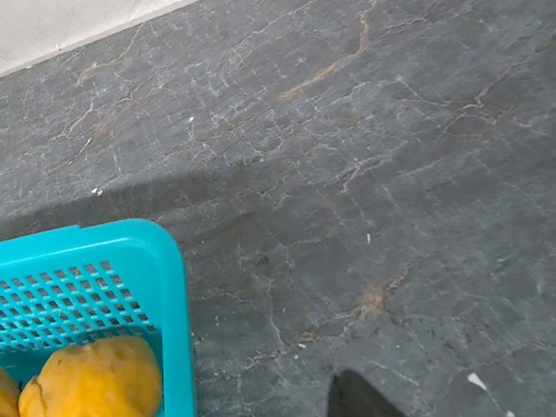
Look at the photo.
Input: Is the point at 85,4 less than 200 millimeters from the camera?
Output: no
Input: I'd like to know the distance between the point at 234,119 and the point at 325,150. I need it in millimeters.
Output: about 81 millimeters
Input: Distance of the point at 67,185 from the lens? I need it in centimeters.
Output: about 38 centimeters
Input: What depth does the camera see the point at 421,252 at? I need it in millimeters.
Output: about 309 millimeters
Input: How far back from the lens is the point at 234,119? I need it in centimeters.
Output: about 38 centimeters
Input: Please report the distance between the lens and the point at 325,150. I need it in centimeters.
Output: about 35 centimeters
